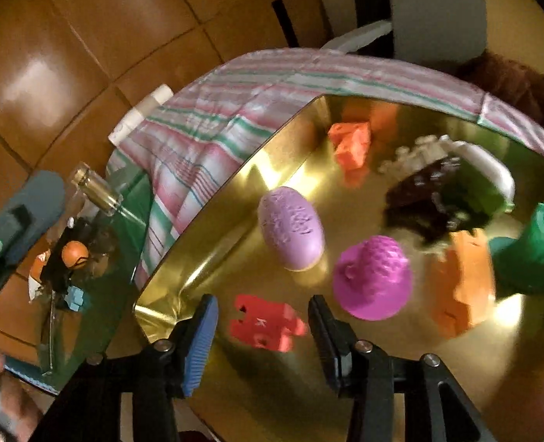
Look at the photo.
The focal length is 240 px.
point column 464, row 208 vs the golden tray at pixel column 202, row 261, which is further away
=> It would be the golden tray at pixel column 202, row 261.
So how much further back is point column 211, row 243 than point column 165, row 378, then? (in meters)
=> Looks like 0.135m.
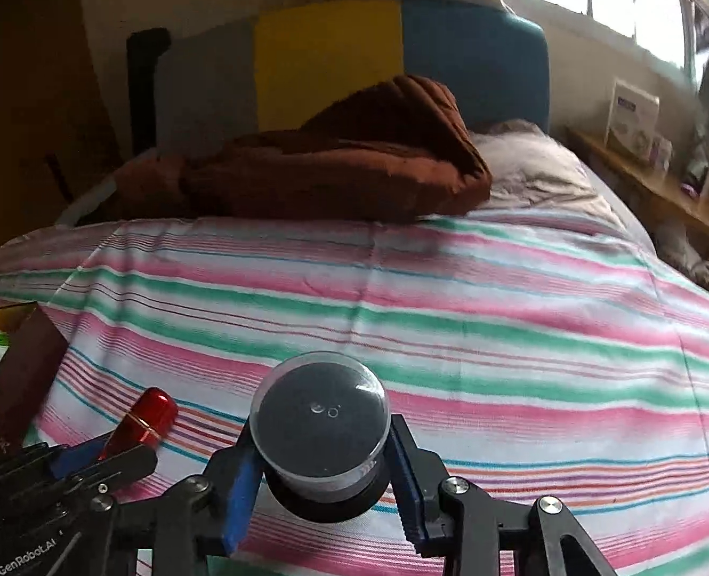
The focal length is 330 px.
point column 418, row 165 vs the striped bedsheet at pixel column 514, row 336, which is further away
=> It would be point column 418, row 165.
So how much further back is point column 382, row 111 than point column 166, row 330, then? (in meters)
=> Looks like 0.188m.
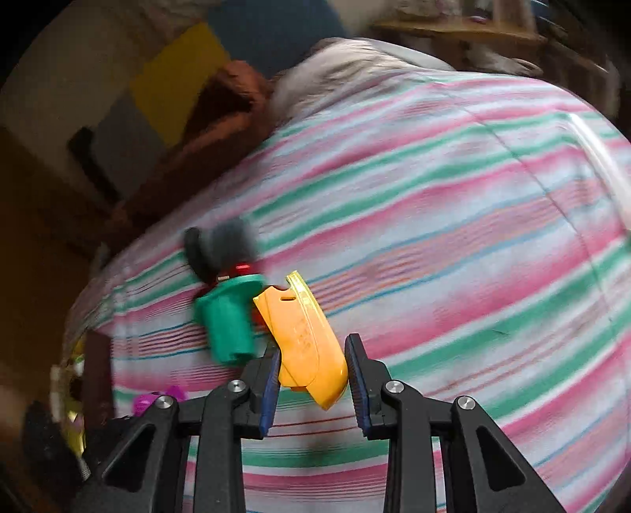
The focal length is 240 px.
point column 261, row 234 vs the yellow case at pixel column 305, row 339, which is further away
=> It would be point column 261, row 234.
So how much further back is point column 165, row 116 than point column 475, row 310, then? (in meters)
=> Looks like 0.471m.
